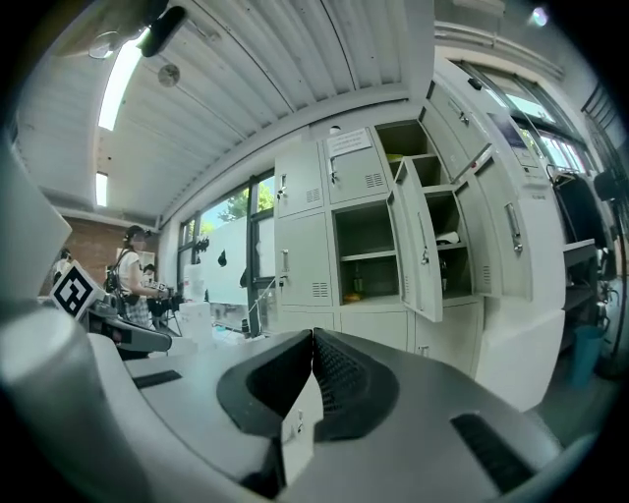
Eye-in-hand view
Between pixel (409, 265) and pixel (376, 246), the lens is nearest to pixel (409, 265).
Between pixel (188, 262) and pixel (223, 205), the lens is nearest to pixel (223, 205).
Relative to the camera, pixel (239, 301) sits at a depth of 6 feet.
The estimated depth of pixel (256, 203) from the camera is 6 feet.
